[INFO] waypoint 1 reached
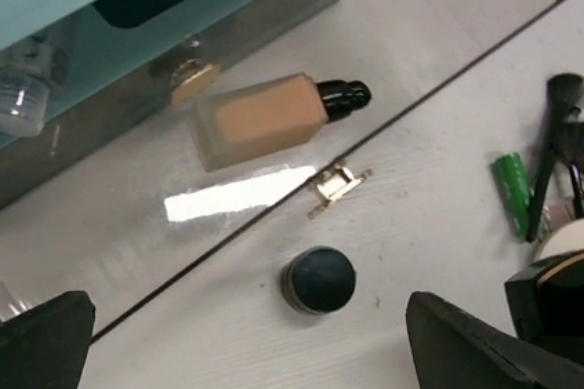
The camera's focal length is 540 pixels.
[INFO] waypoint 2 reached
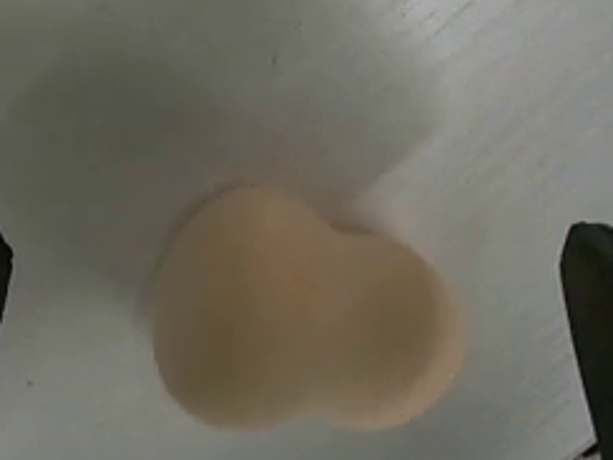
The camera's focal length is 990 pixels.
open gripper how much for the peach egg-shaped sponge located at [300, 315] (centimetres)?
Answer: 3.7 cm
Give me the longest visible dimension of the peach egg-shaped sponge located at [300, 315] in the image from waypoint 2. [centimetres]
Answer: 5.7 cm
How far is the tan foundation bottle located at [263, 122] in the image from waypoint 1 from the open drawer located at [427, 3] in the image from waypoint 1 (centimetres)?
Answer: 26.6 cm
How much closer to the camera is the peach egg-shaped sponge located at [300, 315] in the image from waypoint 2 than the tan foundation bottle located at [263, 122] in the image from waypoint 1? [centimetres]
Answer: 12.3 cm
